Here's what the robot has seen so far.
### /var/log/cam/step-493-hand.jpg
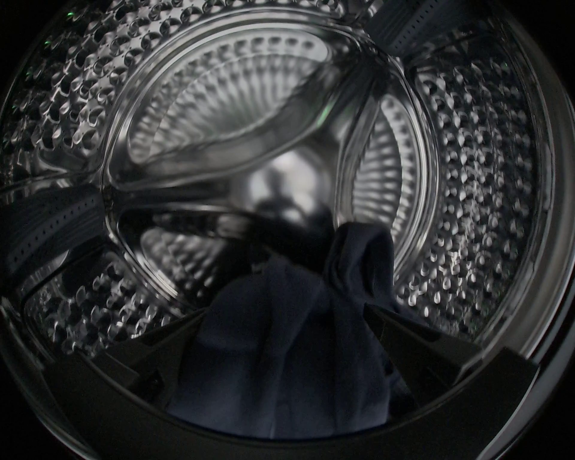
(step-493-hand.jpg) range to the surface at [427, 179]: 8 inches.
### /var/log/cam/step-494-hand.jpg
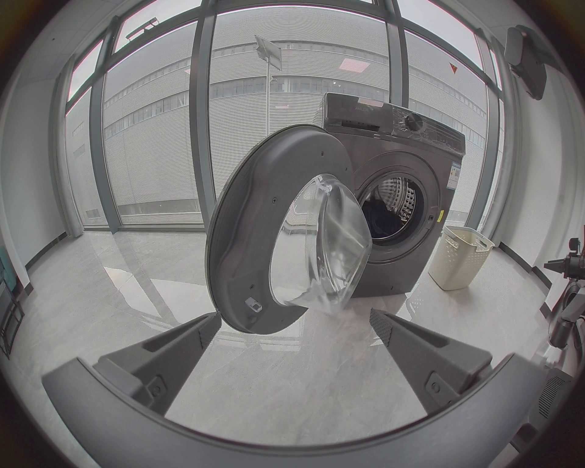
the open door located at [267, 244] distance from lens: 8 inches.
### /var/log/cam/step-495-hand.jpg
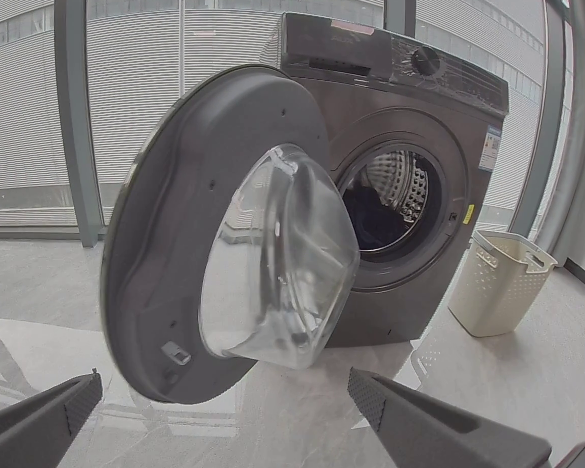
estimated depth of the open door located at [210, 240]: 8 inches.
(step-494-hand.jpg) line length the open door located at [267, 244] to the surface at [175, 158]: 56 inches.
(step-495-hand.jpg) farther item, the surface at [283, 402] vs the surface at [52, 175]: The surface at [52, 175].
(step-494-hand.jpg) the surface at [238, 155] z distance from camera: 44 inches.
